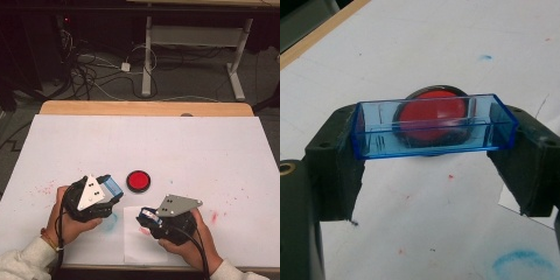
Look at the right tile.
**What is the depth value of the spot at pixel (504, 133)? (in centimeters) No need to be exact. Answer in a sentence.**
The depth of the spot at pixel (504, 133) is 8 cm.

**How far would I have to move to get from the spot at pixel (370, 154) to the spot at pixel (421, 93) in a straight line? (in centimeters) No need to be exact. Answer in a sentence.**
The 3D distance between the spot at pixel (370, 154) and the spot at pixel (421, 93) comes to 15 cm.

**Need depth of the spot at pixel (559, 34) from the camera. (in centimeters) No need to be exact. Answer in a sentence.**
The depth of the spot at pixel (559, 34) is 25 cm.

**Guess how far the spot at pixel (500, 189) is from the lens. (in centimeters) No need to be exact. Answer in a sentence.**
The estimated depth of the spot at pixel (500, 189) from the camera is 17 cm.

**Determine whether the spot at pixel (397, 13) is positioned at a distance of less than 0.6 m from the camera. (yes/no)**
Yes

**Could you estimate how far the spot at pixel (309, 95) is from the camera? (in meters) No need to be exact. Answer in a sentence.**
The depth of the spot at pixel (309, 95) is 0.30 m.

